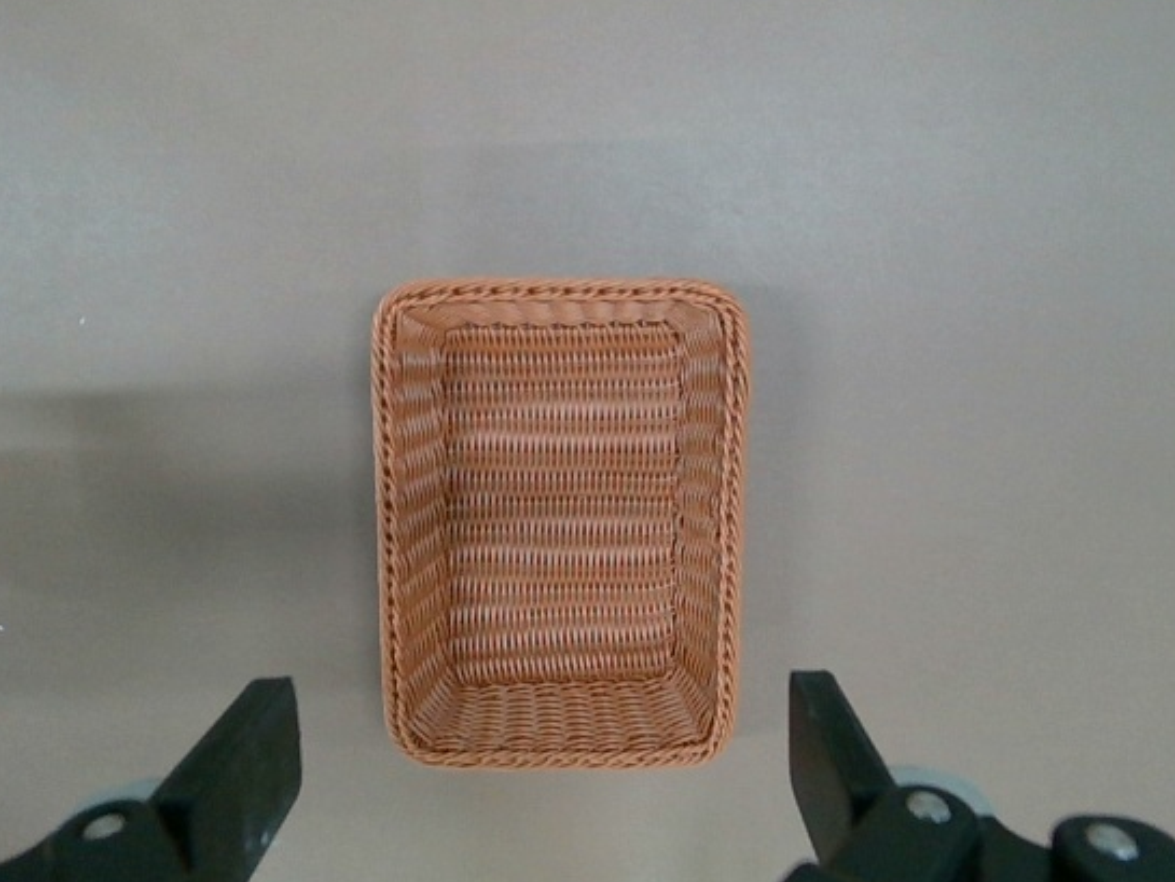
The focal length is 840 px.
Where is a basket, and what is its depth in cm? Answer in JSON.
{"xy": [559, 419], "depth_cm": 60.3}
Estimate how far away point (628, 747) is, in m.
0.58
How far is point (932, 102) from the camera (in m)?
0.57
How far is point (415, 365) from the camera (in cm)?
57.4
